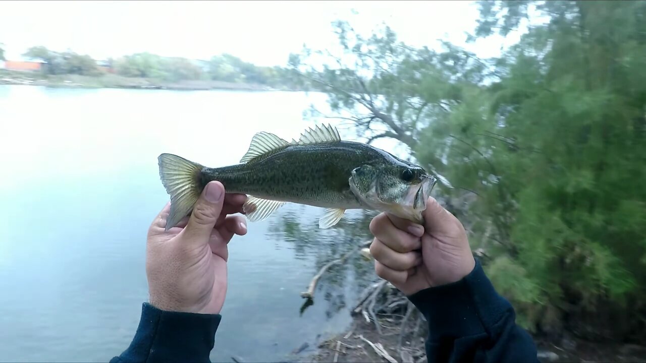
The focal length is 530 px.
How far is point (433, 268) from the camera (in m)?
0.700
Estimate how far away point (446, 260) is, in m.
0.688
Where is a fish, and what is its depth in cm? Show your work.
Position in the image: (305, 178)
Endpoints: (159, 176), (435, 180)
Span in the image = √((435 − 159)² + (180 − 176)²) = 276 px
Actual span ≈ 32.0 cm
Distance = focal length × actual span ÷ span in the image = 530 × 32.0 ÷ 276 = 61.4 cm
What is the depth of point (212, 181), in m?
0.623
